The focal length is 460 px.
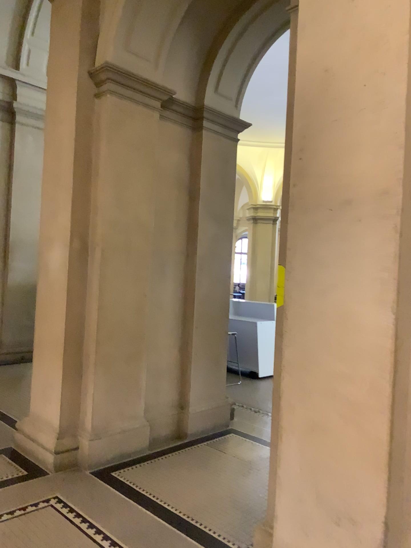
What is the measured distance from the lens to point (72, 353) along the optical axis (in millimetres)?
3787

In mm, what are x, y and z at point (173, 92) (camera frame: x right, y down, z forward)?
(-293, -1647, 4270)

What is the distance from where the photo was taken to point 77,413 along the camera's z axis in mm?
3762

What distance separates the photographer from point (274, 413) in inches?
88.7

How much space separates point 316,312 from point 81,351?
7.74ft

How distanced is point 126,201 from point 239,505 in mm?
2451

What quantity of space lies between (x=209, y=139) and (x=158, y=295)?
1.64 meters

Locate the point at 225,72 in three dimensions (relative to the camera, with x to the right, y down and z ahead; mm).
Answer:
(198, -1925, 4500)

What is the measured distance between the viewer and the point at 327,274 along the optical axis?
203 centimetres

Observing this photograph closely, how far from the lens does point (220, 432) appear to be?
180 inches

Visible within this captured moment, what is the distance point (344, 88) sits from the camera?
2.01 m

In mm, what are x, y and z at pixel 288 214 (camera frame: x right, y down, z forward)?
(410, -262, 2217)

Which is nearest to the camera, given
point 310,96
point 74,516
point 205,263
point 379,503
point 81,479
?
point 379,503

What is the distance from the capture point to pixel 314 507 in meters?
2.02

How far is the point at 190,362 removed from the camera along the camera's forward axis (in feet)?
14.9

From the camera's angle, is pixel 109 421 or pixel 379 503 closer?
pixel 379 503

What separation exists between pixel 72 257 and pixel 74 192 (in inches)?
20.9

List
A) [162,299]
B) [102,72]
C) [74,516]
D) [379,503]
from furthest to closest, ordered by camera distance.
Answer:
[162,299] > [102,72] > [74,516] > [379,503]

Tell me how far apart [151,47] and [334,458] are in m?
3.47

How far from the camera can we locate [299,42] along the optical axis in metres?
2.23

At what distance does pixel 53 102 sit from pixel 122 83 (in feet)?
2.30

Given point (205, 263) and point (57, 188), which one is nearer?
point (57, 188)

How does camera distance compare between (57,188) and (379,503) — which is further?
(57,188)
